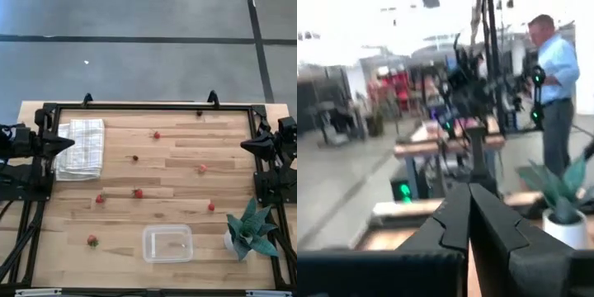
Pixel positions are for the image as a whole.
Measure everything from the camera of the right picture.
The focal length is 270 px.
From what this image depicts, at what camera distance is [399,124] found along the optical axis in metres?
5.26

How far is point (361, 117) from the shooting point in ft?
17.19

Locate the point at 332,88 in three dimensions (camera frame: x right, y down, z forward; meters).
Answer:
(-2.137, -1.134, 5.083)

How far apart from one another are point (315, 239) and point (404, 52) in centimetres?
351.3

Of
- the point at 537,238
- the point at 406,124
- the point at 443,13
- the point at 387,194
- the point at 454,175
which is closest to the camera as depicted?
the point at 537,238

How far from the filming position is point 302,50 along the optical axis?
15.494ft

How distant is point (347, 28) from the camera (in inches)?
185.31

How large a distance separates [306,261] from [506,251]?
42mm

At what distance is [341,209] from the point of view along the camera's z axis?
300.1 cm

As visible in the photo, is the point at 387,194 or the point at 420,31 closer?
the point at 387,194

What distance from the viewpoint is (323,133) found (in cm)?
532.3

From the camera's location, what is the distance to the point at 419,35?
4727 mm

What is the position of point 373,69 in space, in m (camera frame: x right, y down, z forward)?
(-1.326, -1.447, 4.928)

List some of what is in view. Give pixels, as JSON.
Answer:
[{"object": "person", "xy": [555, 78]}]

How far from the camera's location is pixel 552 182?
64.6 centimetres

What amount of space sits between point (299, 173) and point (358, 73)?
2.06m

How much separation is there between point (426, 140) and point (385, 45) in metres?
3.44

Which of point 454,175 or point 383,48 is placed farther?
point 383,48
